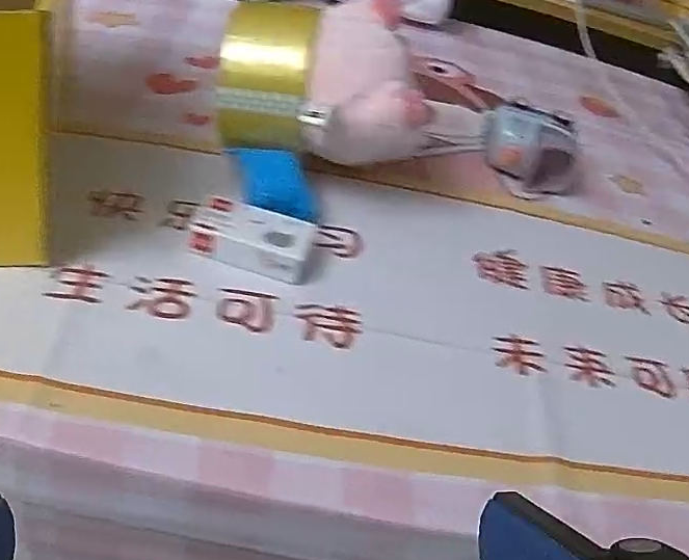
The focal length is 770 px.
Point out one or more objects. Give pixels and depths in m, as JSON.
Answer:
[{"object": "small white box", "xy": [261, 245], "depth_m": 0.347}, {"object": "pink plush pig", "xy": [370, 79], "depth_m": 0.370}, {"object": "blue block", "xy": [276, 183], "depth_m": 0.376}, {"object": "gold tape roll", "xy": [266, 84], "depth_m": 0.370}]

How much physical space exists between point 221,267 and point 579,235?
222 mm

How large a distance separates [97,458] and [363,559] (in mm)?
103

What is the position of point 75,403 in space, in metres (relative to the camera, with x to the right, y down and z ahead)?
(-0.099, 0.045, 0.271)

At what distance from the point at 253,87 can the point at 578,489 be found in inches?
9.34

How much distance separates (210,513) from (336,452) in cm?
5.2

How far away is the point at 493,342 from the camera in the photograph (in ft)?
1.163

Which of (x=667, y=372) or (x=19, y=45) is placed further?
(x=667, y=372)

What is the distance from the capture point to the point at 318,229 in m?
0.393

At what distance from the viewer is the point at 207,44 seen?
0.561 m

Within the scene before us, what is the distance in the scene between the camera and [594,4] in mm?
768

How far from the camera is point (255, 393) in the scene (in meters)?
0.296

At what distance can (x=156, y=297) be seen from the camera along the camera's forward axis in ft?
1.069

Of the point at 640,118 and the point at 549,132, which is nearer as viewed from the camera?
the point at 549,132

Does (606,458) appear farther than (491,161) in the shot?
No

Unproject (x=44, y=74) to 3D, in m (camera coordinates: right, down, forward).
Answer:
(-0.111, -0.079, 0.269)

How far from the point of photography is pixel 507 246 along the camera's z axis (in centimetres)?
42.3

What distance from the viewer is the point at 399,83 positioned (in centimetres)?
37.4
